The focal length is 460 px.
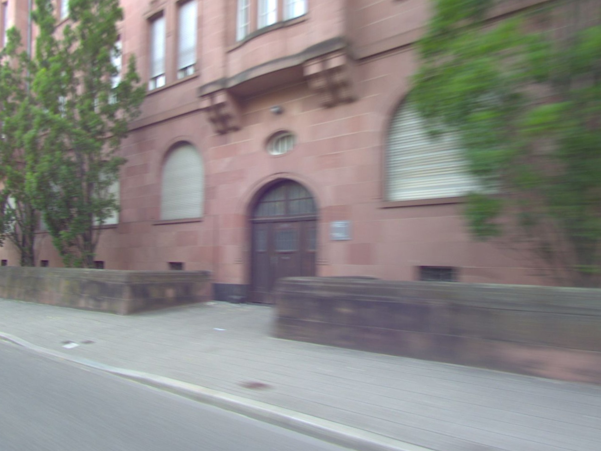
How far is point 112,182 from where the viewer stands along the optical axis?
1415 cm

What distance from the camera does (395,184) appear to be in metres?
10.2

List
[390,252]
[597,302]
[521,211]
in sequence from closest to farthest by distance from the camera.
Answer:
[597,302]
[521,211]
[390,252]

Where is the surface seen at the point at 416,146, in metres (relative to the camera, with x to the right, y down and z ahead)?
(2.39, -1.59, 10.02)

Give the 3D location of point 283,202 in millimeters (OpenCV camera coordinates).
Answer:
(-458, -591, 12066)

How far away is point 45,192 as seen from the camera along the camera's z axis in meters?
12.7

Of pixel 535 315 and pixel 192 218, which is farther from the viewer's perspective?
pixel 192 218

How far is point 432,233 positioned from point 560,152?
160 inches

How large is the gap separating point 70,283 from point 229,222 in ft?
15.3

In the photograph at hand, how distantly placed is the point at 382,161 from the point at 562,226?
3.89m

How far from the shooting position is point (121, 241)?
1566cm

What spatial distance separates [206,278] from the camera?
12.6 m

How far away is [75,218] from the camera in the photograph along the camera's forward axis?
46.3ft

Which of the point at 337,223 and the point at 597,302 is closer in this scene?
the point at 597,302

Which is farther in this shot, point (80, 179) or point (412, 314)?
point (80, 179)

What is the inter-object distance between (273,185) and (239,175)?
105 cm

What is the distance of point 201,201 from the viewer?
13.8 m

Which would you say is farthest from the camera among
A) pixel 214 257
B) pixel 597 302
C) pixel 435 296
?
pixel 214 257

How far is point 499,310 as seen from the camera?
5873 mm

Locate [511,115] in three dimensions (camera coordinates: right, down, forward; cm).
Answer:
(237, -121, 560)

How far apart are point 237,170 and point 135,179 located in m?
4.85

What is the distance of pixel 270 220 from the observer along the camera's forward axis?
40.2ft

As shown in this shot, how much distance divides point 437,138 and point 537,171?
9.15 feet
